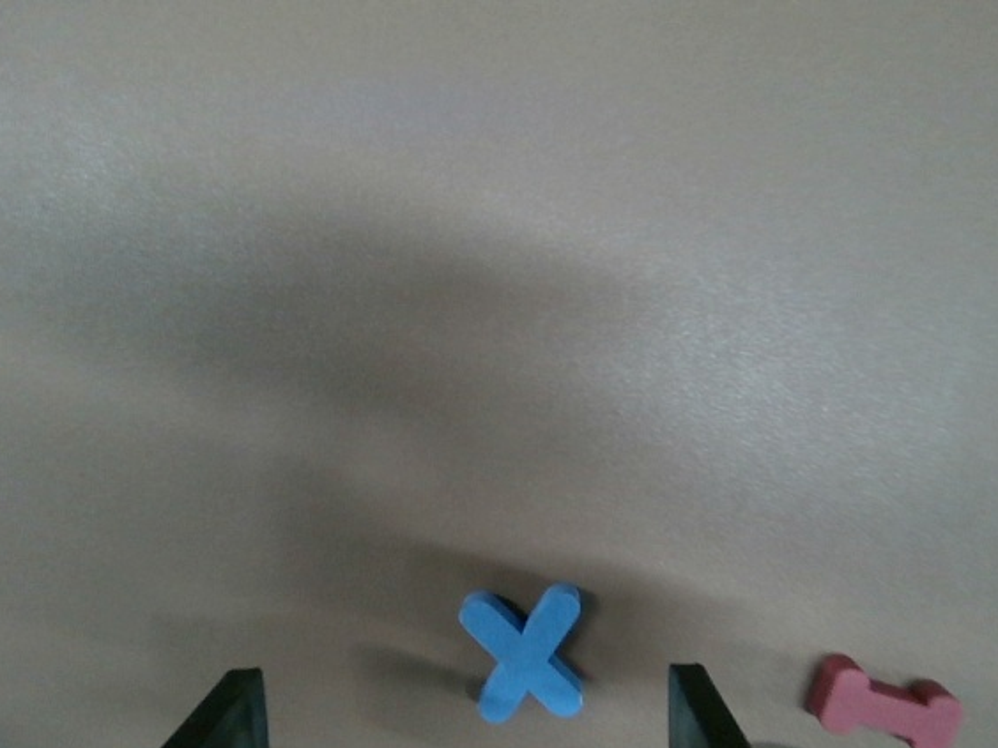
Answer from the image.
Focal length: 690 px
Q: how do i move the hand so it points straight at the red letter, left/right and up/down
(in centimeters)
A: right 10.1, down 0.7
